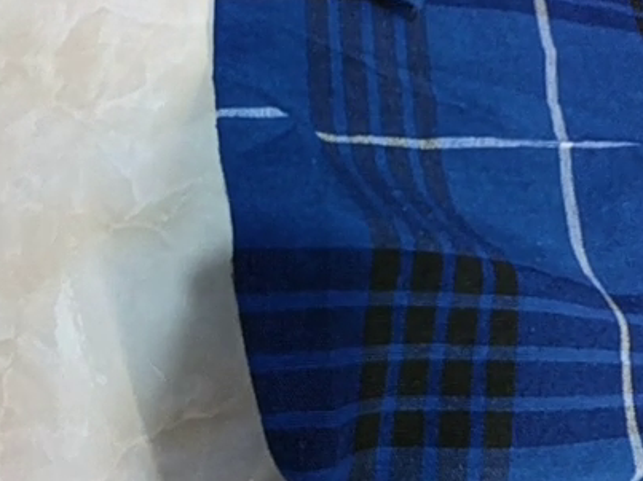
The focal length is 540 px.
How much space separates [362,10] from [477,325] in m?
0.088

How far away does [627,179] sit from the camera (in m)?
0.138

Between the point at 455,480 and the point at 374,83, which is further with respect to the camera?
the point at 374,83

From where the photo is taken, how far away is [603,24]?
0.474 feet

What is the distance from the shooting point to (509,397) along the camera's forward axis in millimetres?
121

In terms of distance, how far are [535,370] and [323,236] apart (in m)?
0.061

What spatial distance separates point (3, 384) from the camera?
0.125 m

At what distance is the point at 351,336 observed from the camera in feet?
0.405

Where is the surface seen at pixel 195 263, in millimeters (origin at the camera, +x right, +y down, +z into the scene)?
(-31, 6, 132)

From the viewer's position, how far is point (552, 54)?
142 millimetres

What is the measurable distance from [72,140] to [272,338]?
0.242ft

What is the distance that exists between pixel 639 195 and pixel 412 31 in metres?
0.080

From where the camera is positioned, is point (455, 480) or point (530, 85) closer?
point (455, 480)

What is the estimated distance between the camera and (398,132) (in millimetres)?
136

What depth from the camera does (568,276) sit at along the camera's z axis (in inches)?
5.24

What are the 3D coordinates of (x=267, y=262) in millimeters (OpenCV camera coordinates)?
(-13, 5, 129)

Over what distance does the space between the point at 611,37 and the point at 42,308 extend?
7.17 inches

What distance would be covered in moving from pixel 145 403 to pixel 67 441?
0.083ft

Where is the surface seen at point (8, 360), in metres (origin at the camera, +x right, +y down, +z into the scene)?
(-0.083, 0.032, 0.125)

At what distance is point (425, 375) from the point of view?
0.121 meters
